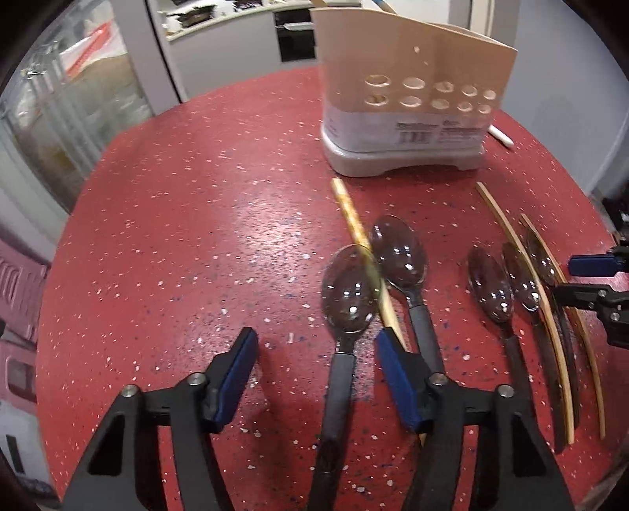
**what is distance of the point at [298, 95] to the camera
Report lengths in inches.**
Close to 11.3 in.

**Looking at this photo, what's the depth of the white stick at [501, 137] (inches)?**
That's 8.2 in.

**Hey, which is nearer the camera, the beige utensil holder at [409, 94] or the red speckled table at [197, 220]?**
The closer one is the beige utensil holder.

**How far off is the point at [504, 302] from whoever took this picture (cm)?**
It's about 11.6 cm away.

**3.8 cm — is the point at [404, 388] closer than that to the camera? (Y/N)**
N.

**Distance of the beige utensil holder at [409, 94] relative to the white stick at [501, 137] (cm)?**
I'd say 20.1 cm.

